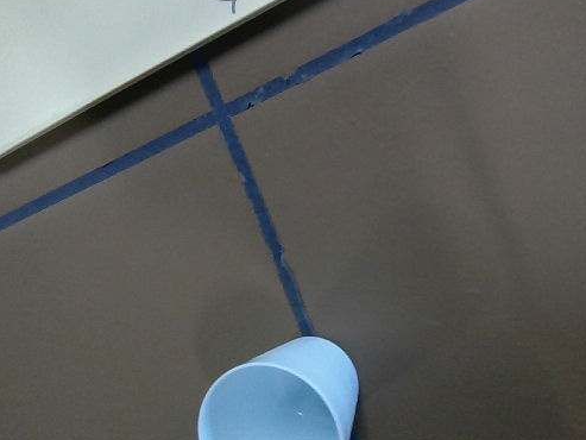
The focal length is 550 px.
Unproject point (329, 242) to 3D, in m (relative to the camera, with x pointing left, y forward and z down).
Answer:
(-0.023, 0.346, 0.014)

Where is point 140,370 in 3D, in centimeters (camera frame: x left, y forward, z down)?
(10.7, 39.8, 10.5)

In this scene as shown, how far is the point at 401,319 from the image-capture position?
1.102ft

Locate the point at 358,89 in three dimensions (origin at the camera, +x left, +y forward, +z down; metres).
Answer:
(-0.040, 0.333, -0.080)

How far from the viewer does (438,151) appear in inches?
12.62

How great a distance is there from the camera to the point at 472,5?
0.307 metres

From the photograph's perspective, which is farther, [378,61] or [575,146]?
[378,61]

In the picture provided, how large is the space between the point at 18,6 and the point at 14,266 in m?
0.193

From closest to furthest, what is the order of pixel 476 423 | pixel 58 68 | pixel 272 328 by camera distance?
pixel 476 423 < pixel 272 328 < pixel 58 68

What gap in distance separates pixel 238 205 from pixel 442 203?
13.2cm

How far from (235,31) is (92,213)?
0.541 feet

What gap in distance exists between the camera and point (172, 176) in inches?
14.89

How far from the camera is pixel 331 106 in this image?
0.339 meters

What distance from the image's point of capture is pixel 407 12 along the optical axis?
319 millimetres

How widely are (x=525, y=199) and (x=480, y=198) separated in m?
0.025

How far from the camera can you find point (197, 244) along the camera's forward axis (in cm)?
37.6

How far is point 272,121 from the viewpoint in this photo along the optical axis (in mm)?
352

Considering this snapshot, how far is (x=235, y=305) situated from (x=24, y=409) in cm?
19.7

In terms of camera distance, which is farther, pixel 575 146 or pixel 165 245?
pixel 165 245

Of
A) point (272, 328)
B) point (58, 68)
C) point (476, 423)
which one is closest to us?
point (476, 423)

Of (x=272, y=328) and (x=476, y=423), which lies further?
(x=272, y=328)

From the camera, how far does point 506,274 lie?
0.314m

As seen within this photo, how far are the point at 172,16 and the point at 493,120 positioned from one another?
0.219m
